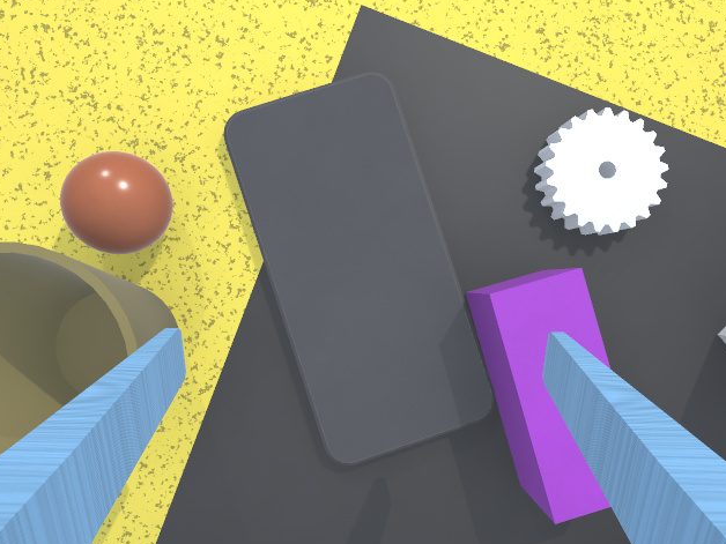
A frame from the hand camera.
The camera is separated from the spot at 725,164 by 23.4 cm.
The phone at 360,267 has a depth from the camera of 21.7 cm.
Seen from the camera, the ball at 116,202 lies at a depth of 18.4 cm.
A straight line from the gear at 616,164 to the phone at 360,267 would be 11.7 cm long.
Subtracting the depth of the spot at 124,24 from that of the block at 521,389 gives -3.3 cm.
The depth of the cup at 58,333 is 21.5 cm.
